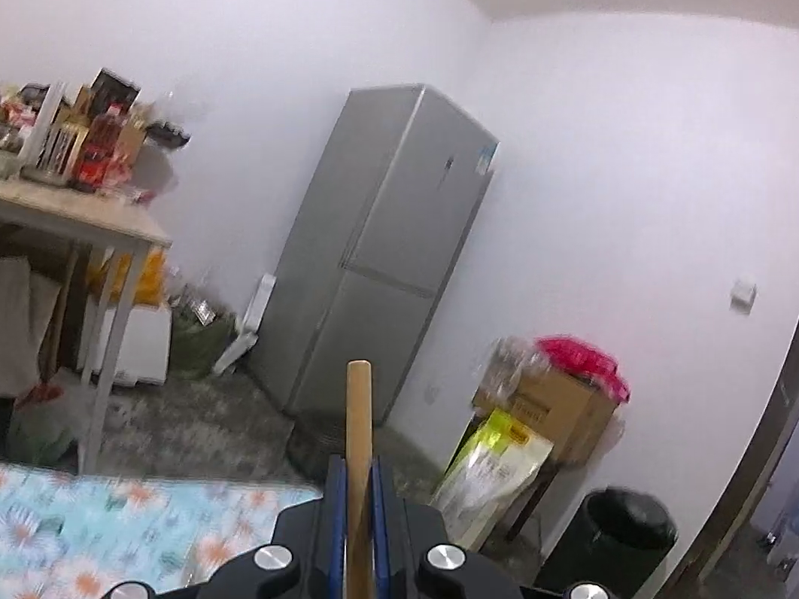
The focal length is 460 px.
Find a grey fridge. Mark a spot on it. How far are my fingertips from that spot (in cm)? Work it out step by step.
Where the fingertips would meet: at (358, 477), depth ≈ 13.1 cm
Grey fridge: at (401, 177), depth ≈ 191.2 cm
Ahead = object depth - fingertip depth = 191.2 - 13.1 = 178.1 cm
Right of the fingertips ≈ 18.2 cm
Down from the fingertips ≈ -81.3 cm
Straight-line distance = sqrt(ahead^2 + right^2 + down^2) = sqrt(178.1^2 + 18.2^2 + (-81.3)^2) = 196.6 cm
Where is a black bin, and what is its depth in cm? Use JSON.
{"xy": [635, 534], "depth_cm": 126.8}
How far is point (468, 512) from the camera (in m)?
1.45
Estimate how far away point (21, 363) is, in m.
1.20
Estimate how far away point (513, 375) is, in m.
1.63
